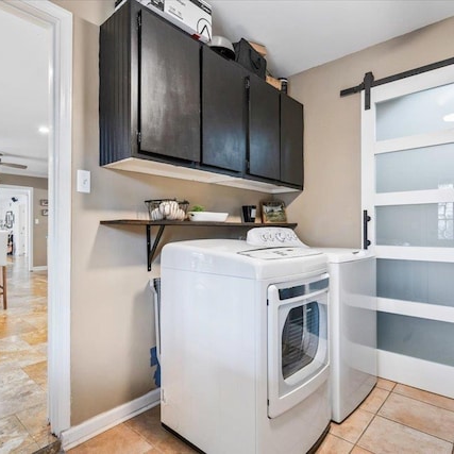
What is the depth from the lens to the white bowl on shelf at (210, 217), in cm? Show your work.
Edges: (188, 216), (228, 217)
Real span across the view ≈ 24.8 cm
Span in the image = √((228 − 188)² + (217 − 216)²) = 40 px
Focal length ≈ 310 px
Depth = focal length × real span ÷ span in the image = 310 × 24.8 ÷ 40 = 192.2 cm
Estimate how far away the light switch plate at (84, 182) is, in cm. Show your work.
Edges: (83, 169), (83, 193)
Real span across the view ≈ 12.2 cm
Span in the image = 193 − 169 = 24 px
Depth = focal length × real span ÷ span in the image = 310 × 12.2 ÷ 24 = 157.6 cm
